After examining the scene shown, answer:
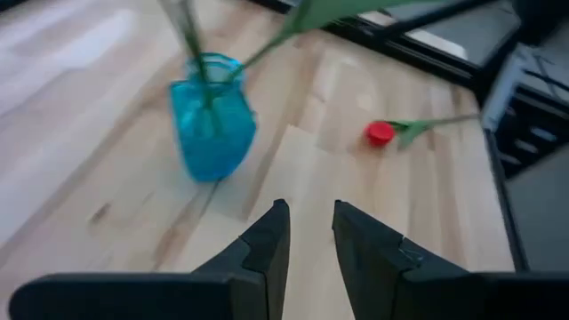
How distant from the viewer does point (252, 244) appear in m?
0.071

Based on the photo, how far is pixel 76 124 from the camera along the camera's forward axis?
311mm

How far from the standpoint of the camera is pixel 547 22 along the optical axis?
0.462m

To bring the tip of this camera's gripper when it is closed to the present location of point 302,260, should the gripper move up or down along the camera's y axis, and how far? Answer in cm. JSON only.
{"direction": "down", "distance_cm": 7.8}

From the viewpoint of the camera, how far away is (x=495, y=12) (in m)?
0.546

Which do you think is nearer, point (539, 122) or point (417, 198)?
point (417, 198)

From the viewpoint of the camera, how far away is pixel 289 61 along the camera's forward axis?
476mm

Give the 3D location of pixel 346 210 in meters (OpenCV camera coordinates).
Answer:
(0.020, 0.016, 0.097)

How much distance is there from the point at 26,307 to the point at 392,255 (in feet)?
0.209

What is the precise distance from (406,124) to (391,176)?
0.114m

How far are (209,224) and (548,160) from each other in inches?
29.92

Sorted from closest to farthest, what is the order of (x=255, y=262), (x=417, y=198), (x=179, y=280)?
1. (x=179, y=280)
2. (x=255, y=262)
3. (x=417, y=198)

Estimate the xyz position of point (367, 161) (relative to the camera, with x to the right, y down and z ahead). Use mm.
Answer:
(109, -2, 389)

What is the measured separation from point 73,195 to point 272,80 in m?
0.291

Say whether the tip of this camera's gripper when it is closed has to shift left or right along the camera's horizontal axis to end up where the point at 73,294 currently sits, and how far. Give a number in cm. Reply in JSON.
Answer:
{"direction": "left", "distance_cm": 3.7}

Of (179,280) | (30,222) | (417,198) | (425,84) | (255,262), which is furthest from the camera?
(425,84)

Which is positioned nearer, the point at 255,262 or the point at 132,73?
the point at 255,262

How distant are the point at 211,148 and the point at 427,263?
0.224 meters

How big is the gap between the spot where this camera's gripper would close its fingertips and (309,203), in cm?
22.1

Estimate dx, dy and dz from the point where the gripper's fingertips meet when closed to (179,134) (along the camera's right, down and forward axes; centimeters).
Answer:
(-10.4, -4.4, 14.1)

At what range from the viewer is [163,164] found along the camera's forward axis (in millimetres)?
309

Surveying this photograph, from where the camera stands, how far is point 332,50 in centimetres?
53.2

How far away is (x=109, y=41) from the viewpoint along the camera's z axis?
1.308ft

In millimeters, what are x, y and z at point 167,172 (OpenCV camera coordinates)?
(-127, 11, 306)

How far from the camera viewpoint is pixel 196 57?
211 mm

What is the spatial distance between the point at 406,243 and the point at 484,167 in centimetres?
46.5

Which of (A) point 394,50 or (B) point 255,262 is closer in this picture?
(B) point 255,262
